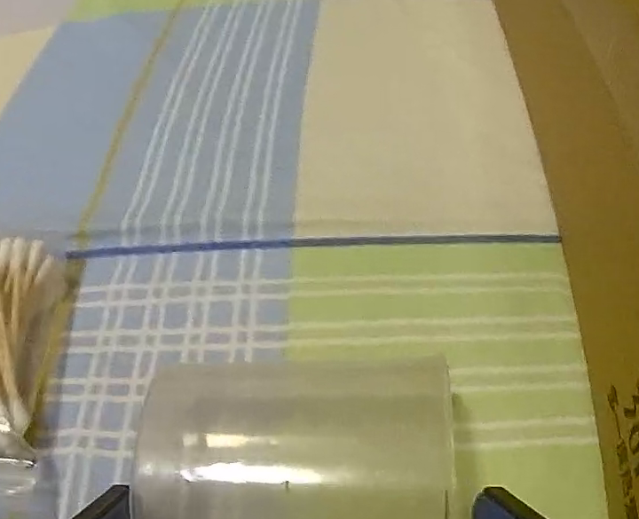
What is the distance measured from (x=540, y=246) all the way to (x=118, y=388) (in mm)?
142

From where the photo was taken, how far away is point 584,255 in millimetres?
185

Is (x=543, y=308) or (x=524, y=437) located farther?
(x=543, y=308)

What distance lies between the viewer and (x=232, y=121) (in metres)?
0.266

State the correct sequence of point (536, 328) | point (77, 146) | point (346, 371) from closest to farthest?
point (346, 371), point (536, 328), point (77, 146)

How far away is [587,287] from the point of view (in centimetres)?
18.4

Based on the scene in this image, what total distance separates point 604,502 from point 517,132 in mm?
150

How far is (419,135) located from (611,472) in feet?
0.484

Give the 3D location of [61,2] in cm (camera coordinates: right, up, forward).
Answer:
(-15.2, 15.9, 35.9)

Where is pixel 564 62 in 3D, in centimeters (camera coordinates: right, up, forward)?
(7.8, 6.5, 19.8)

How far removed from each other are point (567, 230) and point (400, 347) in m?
0.068

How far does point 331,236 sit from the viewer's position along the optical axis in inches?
8.70

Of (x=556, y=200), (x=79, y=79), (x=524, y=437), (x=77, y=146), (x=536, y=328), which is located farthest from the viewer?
(x=79, y=79)

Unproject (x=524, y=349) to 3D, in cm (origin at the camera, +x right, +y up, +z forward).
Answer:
(6.0, -2.6, 18.8)

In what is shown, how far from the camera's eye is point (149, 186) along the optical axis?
0.244 meters

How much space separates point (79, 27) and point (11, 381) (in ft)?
0.764

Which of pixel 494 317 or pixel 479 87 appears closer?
pixel 494 317

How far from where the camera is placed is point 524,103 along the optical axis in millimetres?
265

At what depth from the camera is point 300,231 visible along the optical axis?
0.223 meters

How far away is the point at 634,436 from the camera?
0.138 m

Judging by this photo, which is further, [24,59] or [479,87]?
[24,59]

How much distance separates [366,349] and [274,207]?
67 mm

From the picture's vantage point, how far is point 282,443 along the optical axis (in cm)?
12.7
